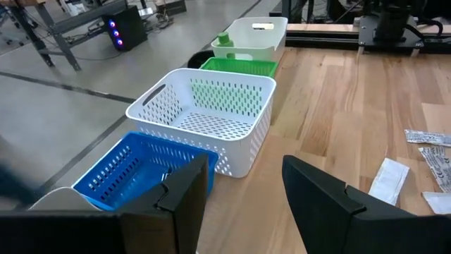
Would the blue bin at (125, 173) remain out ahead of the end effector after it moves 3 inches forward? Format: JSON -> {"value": true}
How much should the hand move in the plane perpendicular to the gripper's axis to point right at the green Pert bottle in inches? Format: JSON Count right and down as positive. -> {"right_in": -0.5, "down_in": -2.5}
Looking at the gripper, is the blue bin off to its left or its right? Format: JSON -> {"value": "left"}
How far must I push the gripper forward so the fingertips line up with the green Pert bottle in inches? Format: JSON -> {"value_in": 16.8}
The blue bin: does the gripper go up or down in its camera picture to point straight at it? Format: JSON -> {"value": "down"}
